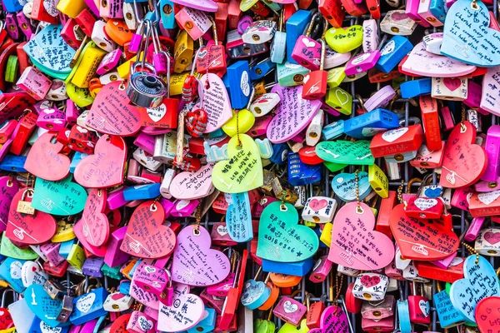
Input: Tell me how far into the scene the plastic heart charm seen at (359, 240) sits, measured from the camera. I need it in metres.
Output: 1.21
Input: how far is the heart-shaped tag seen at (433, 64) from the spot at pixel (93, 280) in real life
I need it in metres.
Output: 0.59
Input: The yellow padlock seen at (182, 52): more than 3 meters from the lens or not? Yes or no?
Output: no
